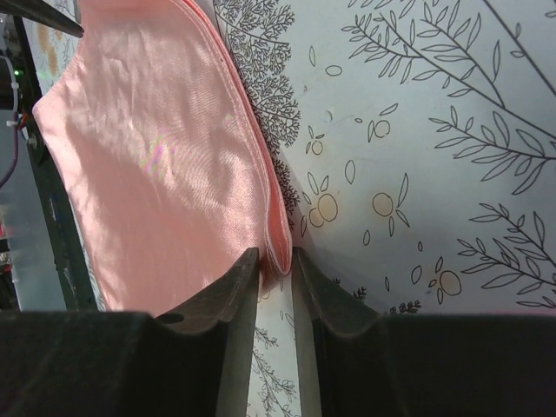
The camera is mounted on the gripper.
The range from the camera to pixel x=488, y=375 is 3.0 centimetres.
Measured from the camera, pixel x=407, y=252 is 11.8 centimetres away.
In the real scene, pixel x=150, y=150 and pixel x=389, y=13 are separated by 16.3 centimetres, point to point.
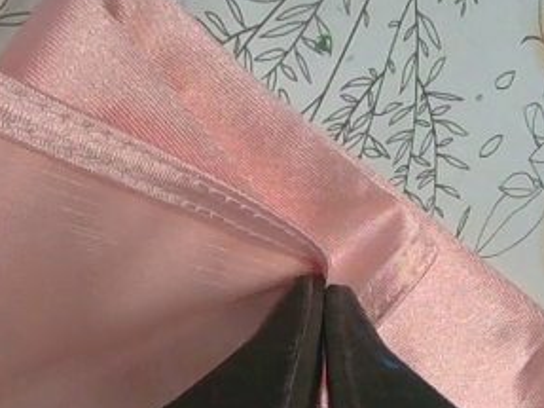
The range from the camera to pixel x=243, y=359 is 10.1 centimetres.
Measured from the camera, pixel x=525, y=359 is 17.5 centimetres away.
In the real scene, pixel x=95, y=331 and pixel x=342, y=238 are separated by 5.0 centimetres, point to point.
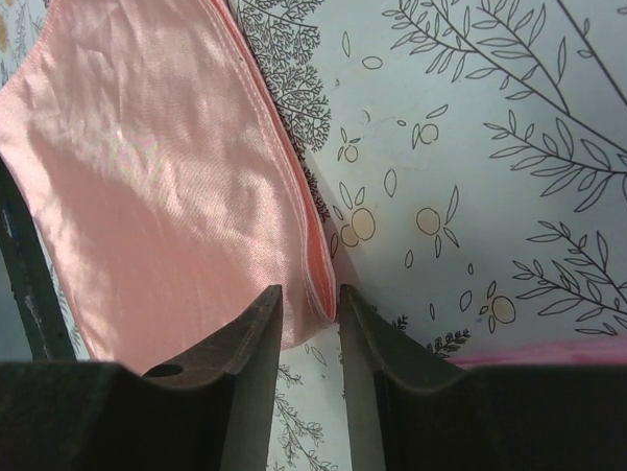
The range from the camera to pixel x=306, y=389 is 17.5 centimetres.
Measured from the camera, pixel x=554, y=149 is 10.3 centimetres away.
In the real scene, pixel x=554, y=149 and pixel x=370, y=298 are separated by 7.4 centimetres, point to point.
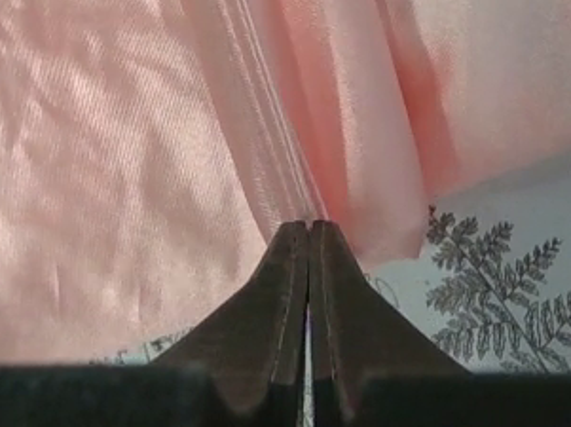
The range from the camera to pixel x=19, y=234 is 24.1 centimetres.
Measured from the camera, pixel x=264, y=145 is 19.0 centimetres away.
In the real scene, pixel x=74, y=137 and pixel x=264, y=145 are separated by 6.8 centimetres, point to point.
